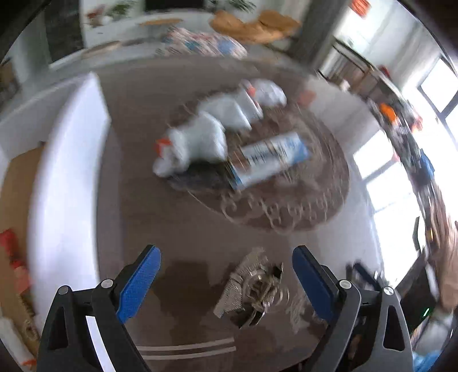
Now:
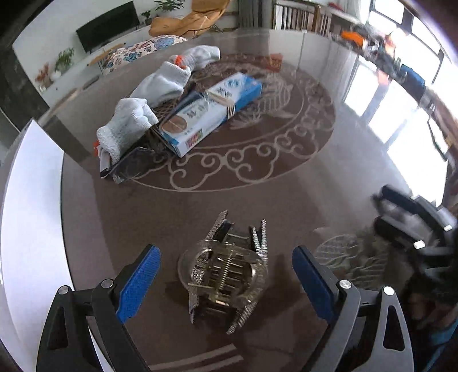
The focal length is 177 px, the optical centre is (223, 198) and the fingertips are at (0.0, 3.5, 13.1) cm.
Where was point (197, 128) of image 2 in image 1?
[256, 174]
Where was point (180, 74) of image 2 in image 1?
[253, 112]
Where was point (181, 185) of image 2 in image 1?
[229, 215]
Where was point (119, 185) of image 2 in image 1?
[173, 190]
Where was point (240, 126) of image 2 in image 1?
[282, 183]
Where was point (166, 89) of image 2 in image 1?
[238, 121]
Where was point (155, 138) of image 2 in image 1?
[221, 167]
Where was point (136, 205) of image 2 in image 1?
[186, 216]
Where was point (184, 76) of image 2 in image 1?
[255, 115]
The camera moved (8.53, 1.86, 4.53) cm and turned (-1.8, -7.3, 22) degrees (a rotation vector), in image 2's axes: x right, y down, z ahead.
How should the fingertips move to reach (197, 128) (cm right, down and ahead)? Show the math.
Match in image 1: (256, 174)
Lens distortion: small
Without the rotation = (256, 174) rotated by (1.8, 7.3, -22) degrees = (267, 152)
Disparity in x = 267 − 197 = 70 px
Pixels from centre = 267 − 223 = 44 px
Depth = (focal length × move right − pixels from centre × move ahead) / disparity = (177 × 8.53 − 44 × 4.53) / 70 = (1509.81 − 199.32) / 70 = 1310.49 / 70 = 18.7 cm
Right of the camera ≈ -2.9 cm
Down from the camera ≈ -8.0 cm
Offset = (right, down, depth) − fingertips = (-2.9, -8.0, 18.7) − (0.0, 3.5, 13.1) = (-2.9, -11.5, 5.6) cm
Is that point where the fingertips would close? no
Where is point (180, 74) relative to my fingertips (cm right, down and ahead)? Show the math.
Match in image 1: (253, 112)
Lens distortion: too large to triangulate
Depth by eye ≈ 20.8 cm
Right of the camera ≈ -6.4 cm
Down from the camera ≈ -18.4 cm
Offset = (right, down, depth) − fingertips = (-6.4, -18.4, 20.8) − (0.0, 3.5, 13.1) = (-6.4, -21.9, 7.7) cm
Is that point where the fingertips would close? no
